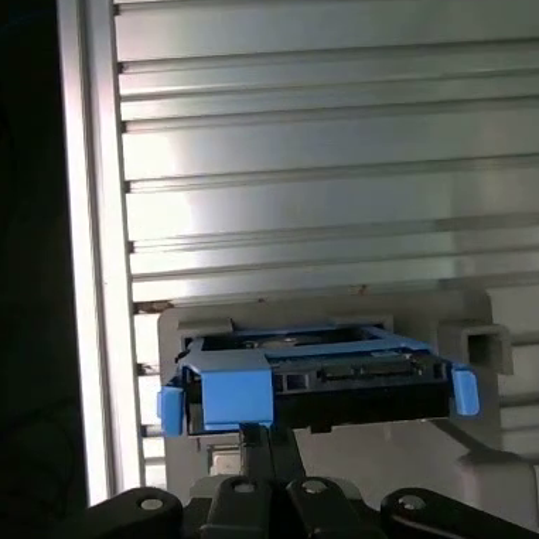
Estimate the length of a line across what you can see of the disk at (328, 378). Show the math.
True size: about 11.3 cm
Endpoints: (164, 385), (472, 373)
Size in the image = sqrt((472 - 164)^2 + (385 - 373)^2) = 308 px
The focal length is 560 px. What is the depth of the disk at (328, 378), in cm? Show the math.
Depth = focal length * true size / size in the image = 560 * 11.3 / 308 = 20.5 cm
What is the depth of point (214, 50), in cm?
37.2
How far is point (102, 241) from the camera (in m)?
0.368
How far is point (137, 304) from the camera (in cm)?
36.9
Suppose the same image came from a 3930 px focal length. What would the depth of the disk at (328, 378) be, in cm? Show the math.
Depth = focal length * true size / size in the image = 3930 * 11.3 / 308 = 144.2 cm
